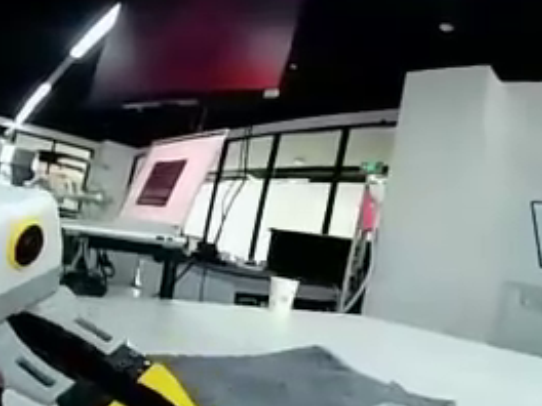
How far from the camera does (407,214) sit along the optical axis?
9.666 feet

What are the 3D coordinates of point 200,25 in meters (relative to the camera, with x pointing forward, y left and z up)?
(0.940, 0.176, 0.414)

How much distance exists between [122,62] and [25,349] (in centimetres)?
99.8

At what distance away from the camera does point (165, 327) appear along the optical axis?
605 mm

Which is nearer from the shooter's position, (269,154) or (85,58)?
(85,58)

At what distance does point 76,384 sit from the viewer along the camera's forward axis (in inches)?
7.28

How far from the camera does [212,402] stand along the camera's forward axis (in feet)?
0.989

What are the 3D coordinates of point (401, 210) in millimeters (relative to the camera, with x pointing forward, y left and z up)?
(2993, -924, -40)

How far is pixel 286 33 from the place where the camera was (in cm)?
82.2

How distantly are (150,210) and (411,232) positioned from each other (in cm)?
229.7

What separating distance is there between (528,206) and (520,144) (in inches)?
18.46

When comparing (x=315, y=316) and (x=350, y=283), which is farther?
(x=350, y=283)

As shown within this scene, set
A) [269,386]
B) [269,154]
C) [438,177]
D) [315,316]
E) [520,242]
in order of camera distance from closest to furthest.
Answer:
[269,386], [315,316], [520,242], [438,177], [269,154]

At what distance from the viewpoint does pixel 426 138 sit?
3000mm

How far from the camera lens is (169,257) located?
93.1 centimetres

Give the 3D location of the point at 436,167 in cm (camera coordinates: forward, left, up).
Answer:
(288.2, -114.2, 27.7)

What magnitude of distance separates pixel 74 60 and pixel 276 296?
13.803ft

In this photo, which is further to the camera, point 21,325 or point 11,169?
point 11,169

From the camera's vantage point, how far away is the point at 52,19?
12.242ft

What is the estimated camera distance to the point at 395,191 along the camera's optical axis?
3063mm

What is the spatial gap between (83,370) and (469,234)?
2769 millimetres

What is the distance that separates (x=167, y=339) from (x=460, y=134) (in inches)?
109.82

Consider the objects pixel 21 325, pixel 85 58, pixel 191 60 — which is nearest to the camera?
pixel 21 325
